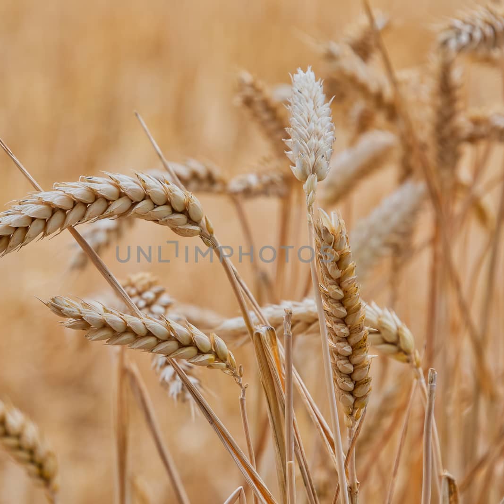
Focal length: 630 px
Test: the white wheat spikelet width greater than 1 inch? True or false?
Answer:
False
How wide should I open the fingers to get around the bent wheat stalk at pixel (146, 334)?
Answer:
Roughly 0.5 inches
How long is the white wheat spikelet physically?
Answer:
Roughly 1.8 inches
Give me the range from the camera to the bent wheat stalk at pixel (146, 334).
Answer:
Roughly 8.7 inches
